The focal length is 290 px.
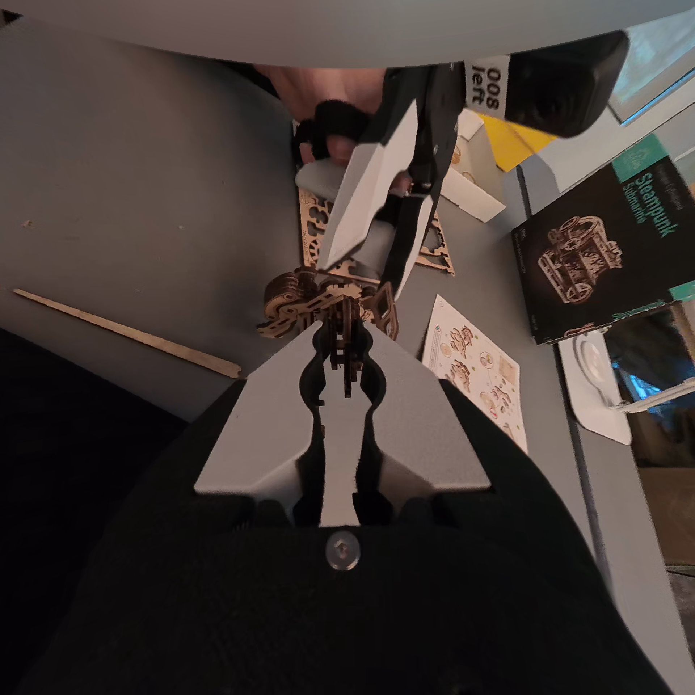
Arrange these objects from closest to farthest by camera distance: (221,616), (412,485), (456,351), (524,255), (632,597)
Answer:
(221,616)
(412,485)
(456,351)
(632,597)
(524,255)

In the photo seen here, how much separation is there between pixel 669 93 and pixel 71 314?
3.844m

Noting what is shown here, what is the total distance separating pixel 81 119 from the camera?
176mm

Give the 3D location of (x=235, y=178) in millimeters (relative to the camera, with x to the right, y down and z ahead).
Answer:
(-85, -128, 221)

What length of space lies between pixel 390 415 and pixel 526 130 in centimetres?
59.4

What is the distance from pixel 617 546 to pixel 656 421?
2.858 m

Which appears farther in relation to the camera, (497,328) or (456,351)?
(497,328)

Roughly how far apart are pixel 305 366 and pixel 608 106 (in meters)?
3.667

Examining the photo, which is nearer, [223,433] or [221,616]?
[221,616]

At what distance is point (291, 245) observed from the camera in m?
0.228

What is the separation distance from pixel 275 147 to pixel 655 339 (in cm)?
471.2

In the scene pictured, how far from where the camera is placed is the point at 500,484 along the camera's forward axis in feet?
0.211

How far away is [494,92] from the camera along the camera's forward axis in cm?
17.7

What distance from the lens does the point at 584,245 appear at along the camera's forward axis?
35.7cm

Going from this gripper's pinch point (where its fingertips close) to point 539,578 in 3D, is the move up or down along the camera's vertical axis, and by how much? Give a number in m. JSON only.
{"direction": "down", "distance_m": 0.050}

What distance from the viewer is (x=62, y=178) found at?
160 millimetres

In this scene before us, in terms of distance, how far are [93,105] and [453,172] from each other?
336 mm

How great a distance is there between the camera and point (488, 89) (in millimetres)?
178

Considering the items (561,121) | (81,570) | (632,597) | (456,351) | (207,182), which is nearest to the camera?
(81,570)

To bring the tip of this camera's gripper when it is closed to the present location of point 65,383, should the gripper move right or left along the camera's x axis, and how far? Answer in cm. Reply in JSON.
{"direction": "left", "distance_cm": 11.5}

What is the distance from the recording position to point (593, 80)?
14.0 centimetres

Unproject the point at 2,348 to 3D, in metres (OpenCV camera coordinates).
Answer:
(-0.135, 0.000, 0.114)

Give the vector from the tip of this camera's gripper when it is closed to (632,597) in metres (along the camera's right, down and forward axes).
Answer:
(0.309, 0.283, 0.161)

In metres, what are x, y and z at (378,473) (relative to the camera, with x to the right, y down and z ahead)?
(0.008, 0.031, 0.072)

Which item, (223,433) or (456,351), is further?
(456,351)

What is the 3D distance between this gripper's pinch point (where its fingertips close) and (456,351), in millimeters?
176

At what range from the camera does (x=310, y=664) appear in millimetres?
39
